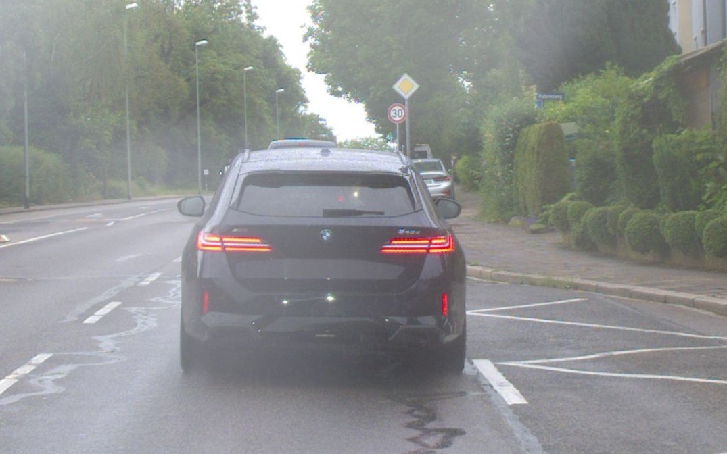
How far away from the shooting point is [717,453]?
1180 cm

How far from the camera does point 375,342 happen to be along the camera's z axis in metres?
14.1

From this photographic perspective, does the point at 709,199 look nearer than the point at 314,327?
No

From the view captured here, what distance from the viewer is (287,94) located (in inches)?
558

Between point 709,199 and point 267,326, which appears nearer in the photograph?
point 267,326

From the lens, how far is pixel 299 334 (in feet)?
46.5

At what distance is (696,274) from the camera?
84.0 ft

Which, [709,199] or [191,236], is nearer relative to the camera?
[191,236]

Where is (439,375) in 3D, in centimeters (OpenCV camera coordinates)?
(47, 91, 1432)

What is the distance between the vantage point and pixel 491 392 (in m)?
14.3

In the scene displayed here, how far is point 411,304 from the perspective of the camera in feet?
46.7

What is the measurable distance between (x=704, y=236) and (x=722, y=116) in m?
2.77

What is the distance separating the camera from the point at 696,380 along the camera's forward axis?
15132 millimetres

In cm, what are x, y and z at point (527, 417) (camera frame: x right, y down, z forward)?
(94, 108, 1326)

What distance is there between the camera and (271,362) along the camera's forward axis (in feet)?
46.5

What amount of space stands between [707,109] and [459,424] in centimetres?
1618

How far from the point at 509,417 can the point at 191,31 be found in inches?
118

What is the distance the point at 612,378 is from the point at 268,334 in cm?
277

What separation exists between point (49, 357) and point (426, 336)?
3672mm

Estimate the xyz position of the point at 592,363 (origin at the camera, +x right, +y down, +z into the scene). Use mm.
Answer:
(1647, 972, 16680)

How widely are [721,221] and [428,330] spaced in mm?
13265
